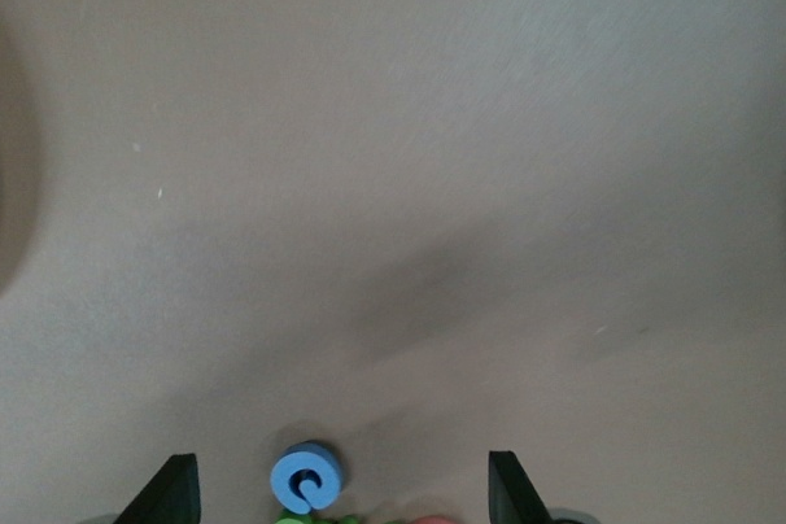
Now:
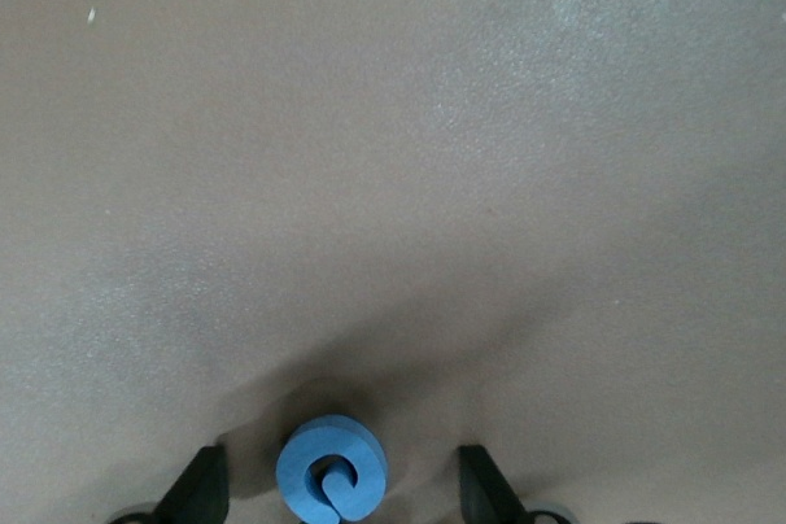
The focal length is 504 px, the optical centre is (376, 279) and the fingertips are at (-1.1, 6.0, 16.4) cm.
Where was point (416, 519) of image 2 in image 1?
[360, 508]
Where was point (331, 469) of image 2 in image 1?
[305, 477]
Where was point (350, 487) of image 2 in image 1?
[317, 488]
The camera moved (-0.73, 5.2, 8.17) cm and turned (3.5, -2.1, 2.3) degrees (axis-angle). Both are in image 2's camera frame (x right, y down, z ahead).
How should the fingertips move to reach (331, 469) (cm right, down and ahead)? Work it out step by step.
Same point in image 1: (305, 477)
Lens distortion: small
Without the rotation = (305, 477) rotated by (-3.5, 2.1, -2.3) degrees = (331, 515)
Parallax in y = 515 − 469 = 46 px
Pixels from centre = 515 − 279 = 236 px
Depth = (focal length × move down − pixels from centre × move ahead) / parallax = (504 × 5.2 − 236 × 8.17) / 46 = (2620.8 − 1928.12) / 46 = 692.68 / 46 = 15.1 cm
Right of the camera = (x − centre x) × depth / focal length = (331 − 376) × 15.1 / 504 = -1.3 cm
Down from the camera = (y − centre y) × depth / focal length = (469 − 279) × 15.1 / 504 = 5.7 cm
Offset = (right, down, depth) − fingertips = (-1.3, 5.7, 15.1) − (-1.1, 6.0, 16.4) = (-0.2, -0.3, -1.3) cm
Would the fingertips close on that exact spot? yes
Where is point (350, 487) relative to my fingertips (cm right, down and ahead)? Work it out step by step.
Same point in image 1: (317, 488)
Lens distortion: small
Without the rotation = (317, 488) rotated by (-3.5, 2.1, -2.3) degrees = (344, 526)
Parallax in y = 526 − 487 = 39 px
Pixels from centre = 526 − 279 = 247 px
Depth = (focal length × move down − pixels from centre × move ahead) / parallax = (504 × 5.2 − 247 × 8.17) / 39 = (2620.8 − 2017.99) / 39 = 602.81 / 39 = 15.5 cm
Right of the camera = (x − centre x) × depth / focal length = (350 − 376) × 15.5 / 504 = -0.8 cm
Down from the camera = (y − centre y) × depth / focal length = (487 − 279) × 15.5 / 504 = 6.4 cm
Offset = (right, down, depth) − fingertips = (-0.8, 6.4, 15.5) − (-1.1, 6.0, 16.4) = (0.3, 0.4, -0.9) cm
Would the fingertips close on that exact spot? yes
